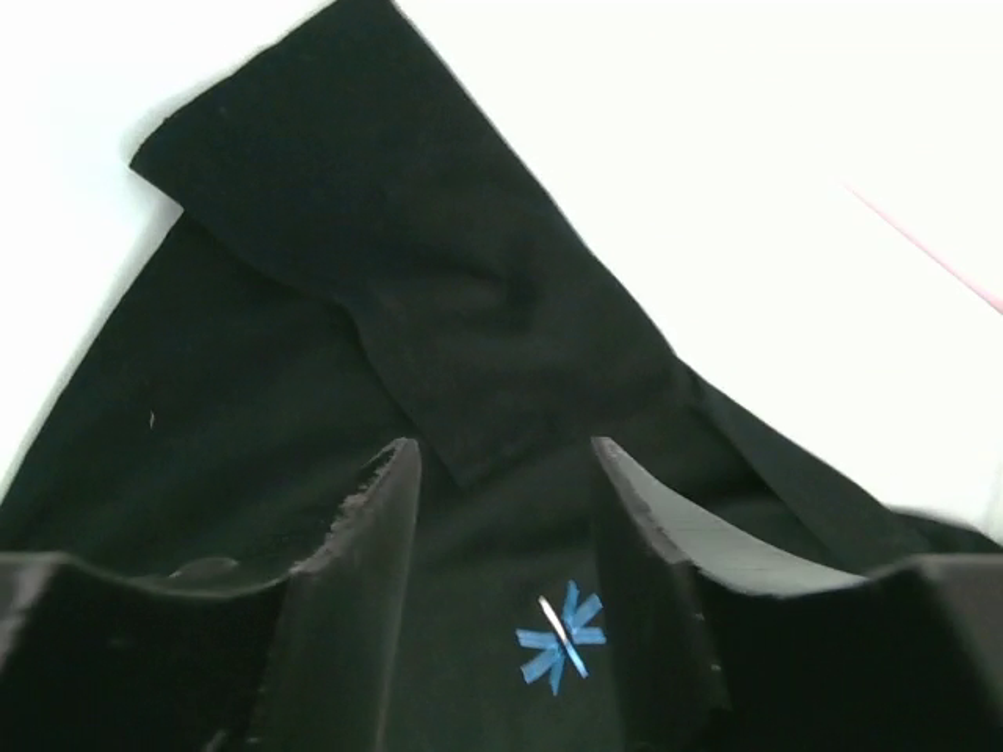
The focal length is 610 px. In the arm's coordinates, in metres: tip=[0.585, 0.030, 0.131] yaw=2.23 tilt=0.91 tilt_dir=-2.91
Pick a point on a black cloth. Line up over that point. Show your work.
Black cloth: pixel (315, 235)
Going straight down, the gripper lands at: (381, 408)
Error right in the picture ≈ -0.023 m
Error up in the picture ≈ 0.065 m
Picture right, in the arm's axes = (cos(yaw), sin(yaw)) = (cos(2.23), sin(2.23)) = (-0.612, 0.790)
Picture up, in the arm's axes = (-sin(yaw), cos(yaw)) = (-0.790, -0.612)
Move = error right · picture right + error up · picture up = -0.023 · (-0.612, 0.790) + 0.065 · (-0.790, -0.612) = (-0.037, -0.058) m
Goal = tip + move = (0.585, 0.030) + (-0.037, -0.058) = (0.548, -0.028) m
Distance to move = √((-0.037)² + (-0.058)²) = 0.069 m
Lined up before moving (within 0.02 m)? 0.069 ≥ 0.02, so no
